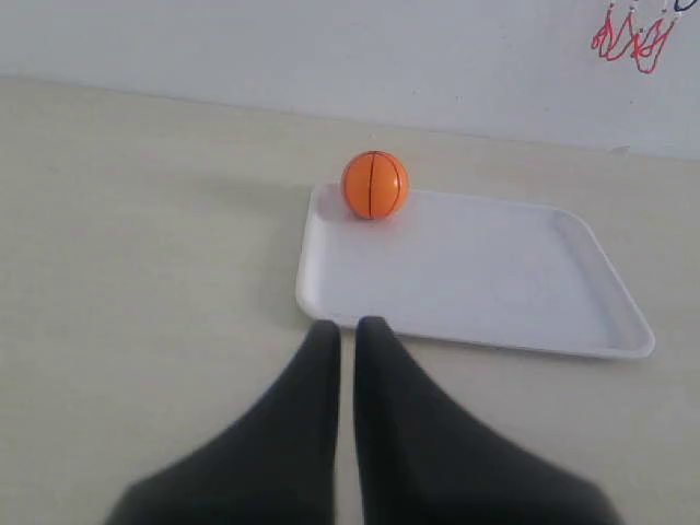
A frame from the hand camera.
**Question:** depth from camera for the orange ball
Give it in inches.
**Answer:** About 17.8 inches.

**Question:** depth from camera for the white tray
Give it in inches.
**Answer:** About 17.1 inches.

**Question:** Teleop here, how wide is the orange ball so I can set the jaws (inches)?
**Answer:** About 2.3 inches.

